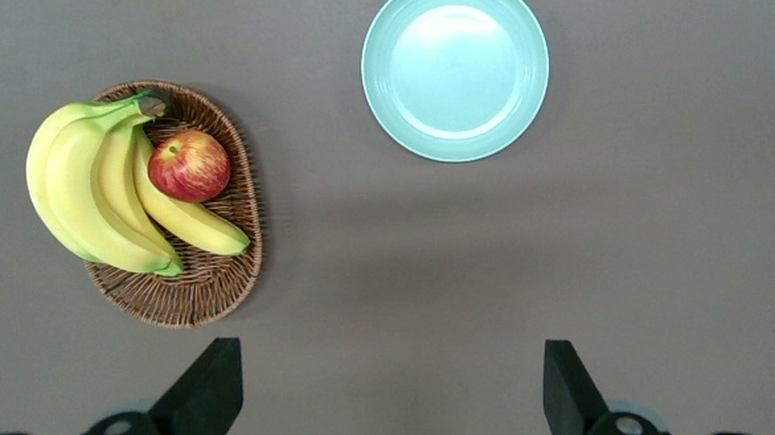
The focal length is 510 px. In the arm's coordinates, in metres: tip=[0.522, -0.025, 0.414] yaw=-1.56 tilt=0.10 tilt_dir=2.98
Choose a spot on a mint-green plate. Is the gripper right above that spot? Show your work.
Mint-green plate: pixel (454, 54)
Where the gripper would land: (423, 145)
Offset right in the image ≈ 0.035 m
Offset up in the image ≈ 0.097 m
Image right, in the arm's axes = (cos(yaw), sin(yaw)) = (cos(-1.56), sin(-1.56)) = (0.011, -1.000)
Image up, in the arm's axes = (-sin(yaw), cos(yaw)) = (1.000, 0.011)
Move = offset right × image right + offset up × image up = 0.035 × (0.011, -1.000) + 0.097 × (1.000, 0.011) = (0.097, -0.034) m
Target = tip + move = (0.522, -0.025) + (0.097, -0.034) = (0.619, -0.059) m
Length of the move = √(0.097² + (-0.034)²) = 0.103 m
Lined up (within 0.02 m)? 0.103 ≥ 0.02, so no
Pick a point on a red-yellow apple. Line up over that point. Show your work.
Red-yellow apple: pixel (189, 167)
Where the gripper would land: (423, 145)
Offset right in the image ≈ -0.239 m
Offset up in the image ≈ -0.010 m
Image right, in the arm's axes = (cos(yaw), sin(yaw)) = (cos(-1.56), sin(-1.56)) = (0.011, -1.000)
Image up, in the arm's axes = (-sin(yaw), cos(yaw)) = (1.000, 0.011)
Move = offset right × image right + offset up × image up = -0.239 × (0.011, -1.000) + (-0.010) × (1.000, 0.011) = (-0.013, 0.239) m
Target = tip + move = (0.522, -0.025) + (-0.013, 0.239) = (0.509, 0.214) m
Length of the move = √((-0.013)² + 0.239²) = 0.239 m
Lined up before moving (within 0.02 m)? 0.239 ≥ 0.02, so no
